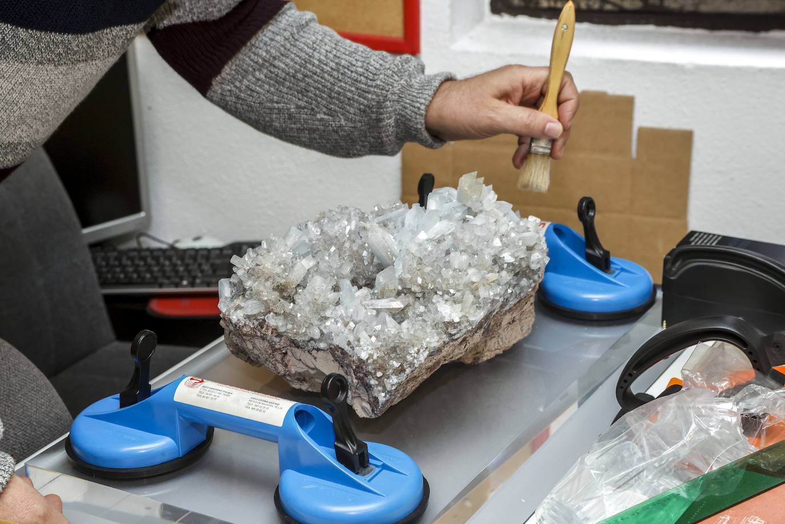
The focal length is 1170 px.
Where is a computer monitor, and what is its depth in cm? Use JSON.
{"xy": [105, 156], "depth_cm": 181.0}
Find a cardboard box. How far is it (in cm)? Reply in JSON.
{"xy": [585, 171], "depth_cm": 163.1}
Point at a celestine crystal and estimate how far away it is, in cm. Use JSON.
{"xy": [388, 293], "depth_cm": 106.9}
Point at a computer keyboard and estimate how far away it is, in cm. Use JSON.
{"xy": [164, 268], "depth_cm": 167.8}
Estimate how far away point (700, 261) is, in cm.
115.3
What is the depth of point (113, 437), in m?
1.04
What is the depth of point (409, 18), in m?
1.65
